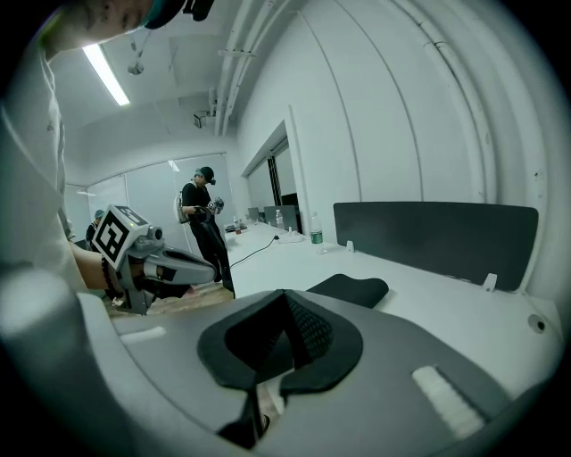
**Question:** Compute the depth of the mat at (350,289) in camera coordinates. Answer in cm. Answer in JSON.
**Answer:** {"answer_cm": 38}

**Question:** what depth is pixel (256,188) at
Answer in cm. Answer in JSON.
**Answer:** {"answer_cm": 251}

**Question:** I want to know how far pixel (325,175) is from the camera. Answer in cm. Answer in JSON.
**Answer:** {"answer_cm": 82}

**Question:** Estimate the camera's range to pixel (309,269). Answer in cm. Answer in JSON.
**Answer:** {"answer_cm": 57}

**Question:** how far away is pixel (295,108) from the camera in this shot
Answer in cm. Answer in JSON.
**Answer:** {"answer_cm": 86}

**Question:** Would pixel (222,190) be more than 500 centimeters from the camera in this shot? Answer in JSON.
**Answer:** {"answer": false}

